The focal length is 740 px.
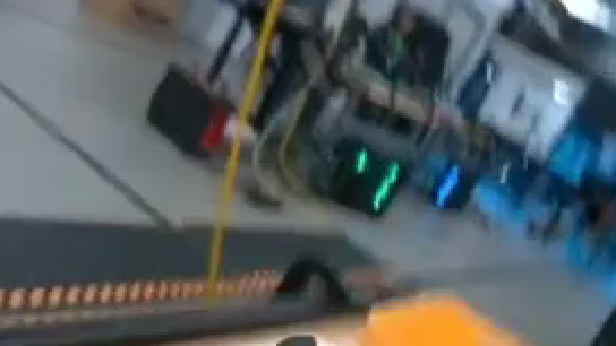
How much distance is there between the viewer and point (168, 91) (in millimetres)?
4501

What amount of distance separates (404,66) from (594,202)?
5.536ft

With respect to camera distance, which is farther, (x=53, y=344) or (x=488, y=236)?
(x=488, y=236)

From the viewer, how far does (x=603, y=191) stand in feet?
16.472

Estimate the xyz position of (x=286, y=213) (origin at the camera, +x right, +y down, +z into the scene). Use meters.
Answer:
(-0.106, 0.237, 4.246)

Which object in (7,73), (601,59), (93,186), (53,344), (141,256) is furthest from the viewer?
(601,59)

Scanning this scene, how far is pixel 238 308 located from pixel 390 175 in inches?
180.87

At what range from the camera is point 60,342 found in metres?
0.446

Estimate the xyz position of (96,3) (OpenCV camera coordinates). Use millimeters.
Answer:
(-1522, -1233, 5902)

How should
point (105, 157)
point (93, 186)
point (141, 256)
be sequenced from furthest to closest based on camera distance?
point (105, 157)
point (93, 186)
point (141, 256)

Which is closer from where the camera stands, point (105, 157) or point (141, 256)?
point (141, 256)

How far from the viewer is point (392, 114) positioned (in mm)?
5393

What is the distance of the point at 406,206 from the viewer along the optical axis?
553.4cm

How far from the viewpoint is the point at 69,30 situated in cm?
554.1

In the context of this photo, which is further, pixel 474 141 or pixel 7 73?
pixel 474 141

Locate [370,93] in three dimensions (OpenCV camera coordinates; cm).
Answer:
(45.4, -54.6, 521.9)

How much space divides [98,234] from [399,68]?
10.216 feet

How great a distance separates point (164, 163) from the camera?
13.103 feet

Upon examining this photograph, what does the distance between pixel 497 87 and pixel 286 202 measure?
1.891 meters

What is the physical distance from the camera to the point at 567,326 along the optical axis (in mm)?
4454

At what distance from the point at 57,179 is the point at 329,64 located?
2356 millimetres

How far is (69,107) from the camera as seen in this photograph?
402.6cm

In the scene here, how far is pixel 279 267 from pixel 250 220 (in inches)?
19.31
